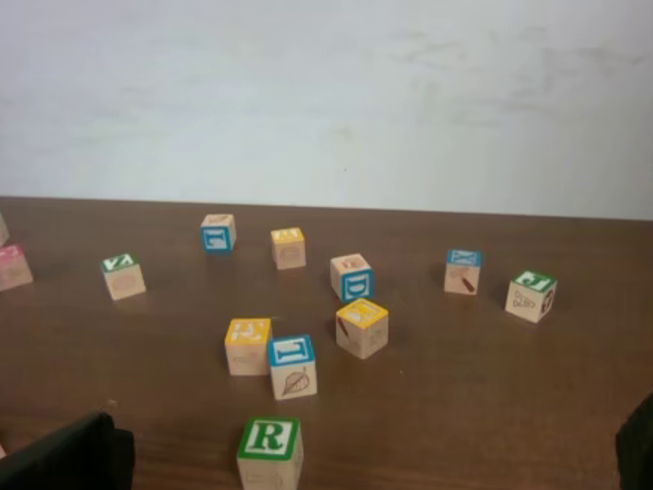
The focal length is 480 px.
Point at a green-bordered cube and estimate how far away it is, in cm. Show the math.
Position in the image: (118, 267)
Endpoints: (117, 257), (130, 295)
Apparent size = √((130 - 117)² + (295 - 257)²) = 40 px
Actual size ≈ 3.7 cm
Depth = focal length · actual size / apparent size = 480 · 3.7 / 40 = 44.4 cm
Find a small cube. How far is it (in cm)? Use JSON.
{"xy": [271, 453], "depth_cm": 26.0}
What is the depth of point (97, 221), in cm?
60.4
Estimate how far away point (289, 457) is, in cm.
25.8
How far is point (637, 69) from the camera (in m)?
0.514
